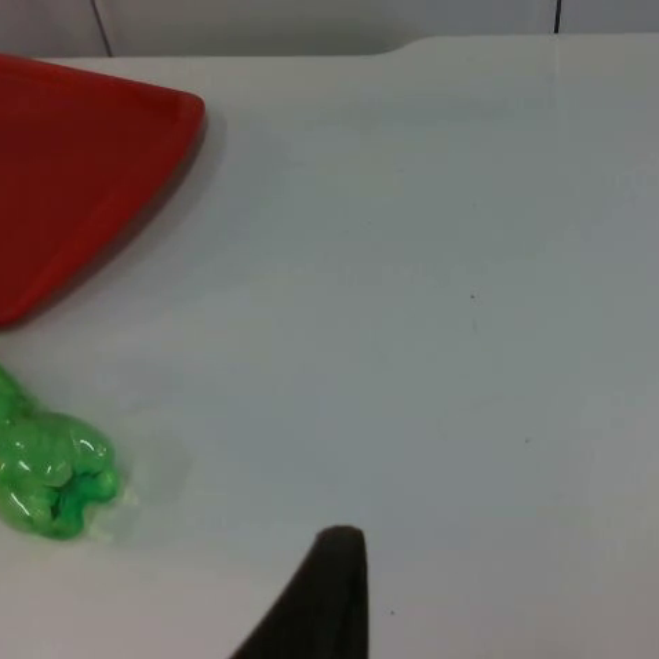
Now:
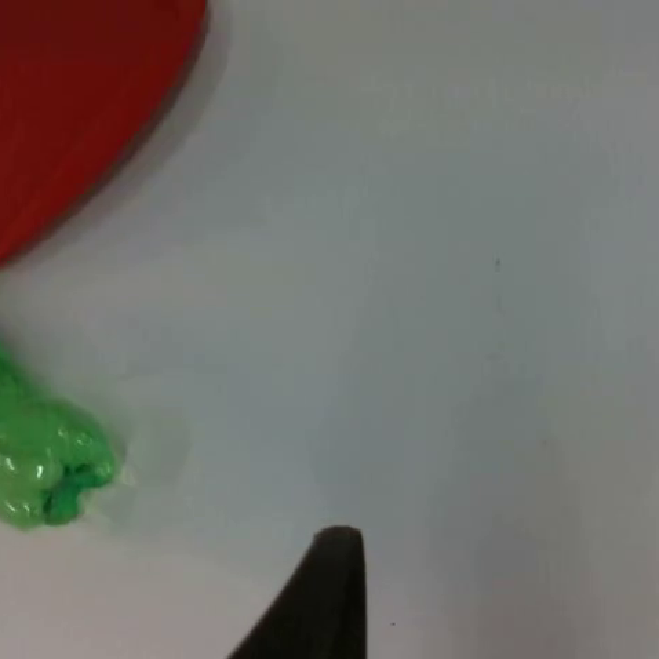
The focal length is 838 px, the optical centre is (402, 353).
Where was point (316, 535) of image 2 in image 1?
[318, 534]
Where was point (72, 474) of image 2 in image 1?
[79, 479]
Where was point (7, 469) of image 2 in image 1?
[18, 469]
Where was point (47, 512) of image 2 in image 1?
[54, 517]
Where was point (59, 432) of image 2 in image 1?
[69, 440]
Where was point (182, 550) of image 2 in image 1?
[183, 558]
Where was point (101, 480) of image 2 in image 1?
[105, 493]
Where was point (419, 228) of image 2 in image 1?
[405, 279]
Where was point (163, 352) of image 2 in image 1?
[168, 388]
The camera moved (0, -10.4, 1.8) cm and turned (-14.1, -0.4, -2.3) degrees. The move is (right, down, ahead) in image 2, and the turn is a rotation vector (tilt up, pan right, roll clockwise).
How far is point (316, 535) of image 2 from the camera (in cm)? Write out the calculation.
Same point in image 1: (318, 534)
Lens distortion: small
Without the rotation = (318, 534) rotated by (14.1, 0.4, 2.3) degrees = (323, 322)
Disparity in y = 322 − 535 = -213 px
Pixels from centre = 322 − 353 = -31 px
Depth = (focal length × move down − pixels from centre × move ahead) / disparity = (838 × (-10.4) − (-31) × 1.8) / (-213) = (-8715.2 − (-55.8)) / (-213) = -8659.4 / (-213) = 40.7 cm
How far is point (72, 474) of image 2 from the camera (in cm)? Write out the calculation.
Same point in image 1: (79, 479)
Lens distortion: small
Without the rotation = (79, 479) rotated by (14.1, 0.4, 2.3) degrees = (87, 259)
Disparity in y = 259 − 474 = -215 px
Pixels from centre = 259 − 353 = -94 px
Depth = (focal length × move down − pixels from centre × move ahead) / disparity = (838 × (-10.4) − (-94) × 1.8) / (-215) = (-8715.2 − (-169.2)) / (-215) = -8546 / (-215) = 39.7 cm
